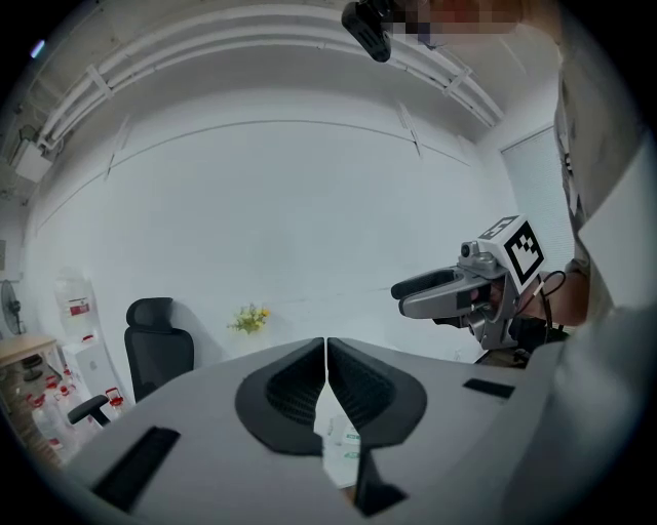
Identify whichever of the spot at pixel x=247, y=329 and the spot at pixel x=291, y=312 lies farther from the camera. Reply in plain English. -> The more distant is the spot at pixel x=291, y=312.
Ranking the spot at pixel x=194, y=342 and the spot at pixel x=440, y=266 by distance from the camera, which comes out farther? Reply in plain English. -> The spot at pixel x=440, y=266.
For this image, determine the depth of the spot at pixel x=253, y=349. I need it in centimetres. Reply in plain English. -> Depth: 67.5cm.
Estimate depth: the spot at pixel x=222, y=301. I need it in centimetres. Reply in plain English. -> Roughly 65.7cm.
In this picture, how far from the camera is the spot at pixel x=421, y=264 in centimetres? Reply in plain English. -> About 89.4cm from the camera.
